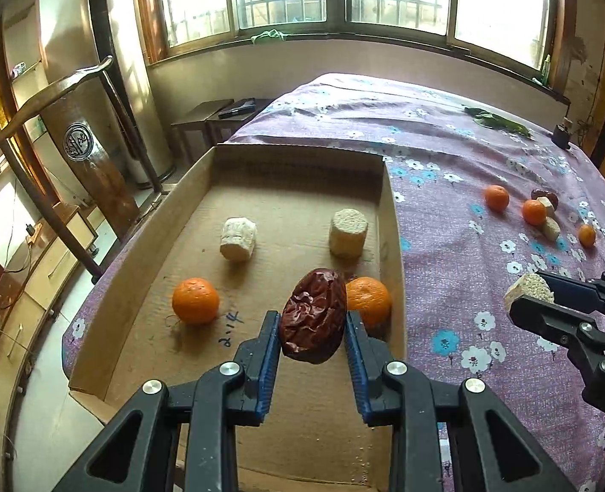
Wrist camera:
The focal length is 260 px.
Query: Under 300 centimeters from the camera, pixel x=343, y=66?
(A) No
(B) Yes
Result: B
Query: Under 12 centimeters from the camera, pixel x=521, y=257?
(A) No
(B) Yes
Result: A
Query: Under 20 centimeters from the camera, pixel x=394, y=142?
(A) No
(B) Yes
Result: A
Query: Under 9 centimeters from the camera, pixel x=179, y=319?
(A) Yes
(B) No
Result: B
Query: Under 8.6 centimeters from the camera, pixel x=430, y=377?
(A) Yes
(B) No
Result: B
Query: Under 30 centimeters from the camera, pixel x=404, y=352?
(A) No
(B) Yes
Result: B
